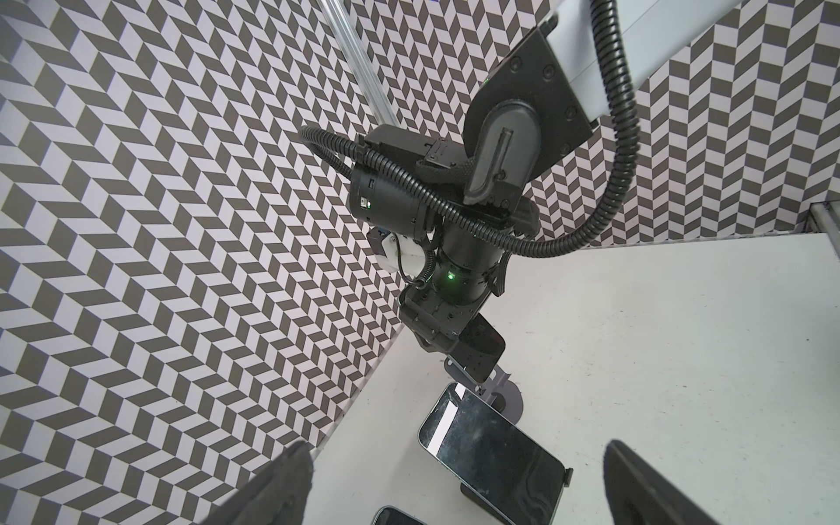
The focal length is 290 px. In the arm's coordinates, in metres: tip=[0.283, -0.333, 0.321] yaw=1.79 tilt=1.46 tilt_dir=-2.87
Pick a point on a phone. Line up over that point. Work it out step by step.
Phone: pixel (517, 478)
Where the gripper would land: below the picture
Error right in the picture ≈ -0.031 m
Error up in the picture ≈ 0.093 m
Picture right, in the arm's axes = (cos(yaw), sin(yaw)) = (cos(1.79), sin(1.79)) = (-0.217, 0.976)
Picture up, in the arm's axes = (-sin(yaw), cos(yaw)) = (-0.976, -0.217)
Move = error right × picture right + error up × picture up = -0.031 × (-0.217, 0.976) + 0.093 × (-0.976, -0.217) = (-0.084, -0.050) m
New position = tip + move = (0.283, -0.333) + (-0.084, -0.050) = (0.199, -0.383) m
Distance to move = √((-0.084)² + (-0.050)²) = 0.098 m
Lined up already (within 0.02 m)? 0.098 ≥ 0.02, so no
